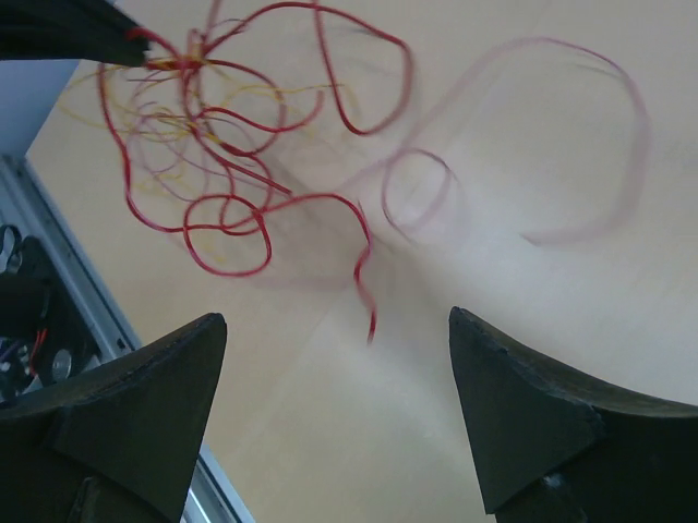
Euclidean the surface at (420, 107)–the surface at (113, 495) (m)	0.261
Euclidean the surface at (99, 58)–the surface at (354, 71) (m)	0.167
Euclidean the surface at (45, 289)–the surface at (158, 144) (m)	0.188
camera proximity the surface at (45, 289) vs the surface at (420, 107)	surface at (420, 107)
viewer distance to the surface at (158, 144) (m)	0.411
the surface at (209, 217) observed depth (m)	0.352
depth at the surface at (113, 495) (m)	0.079
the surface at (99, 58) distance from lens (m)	0.210
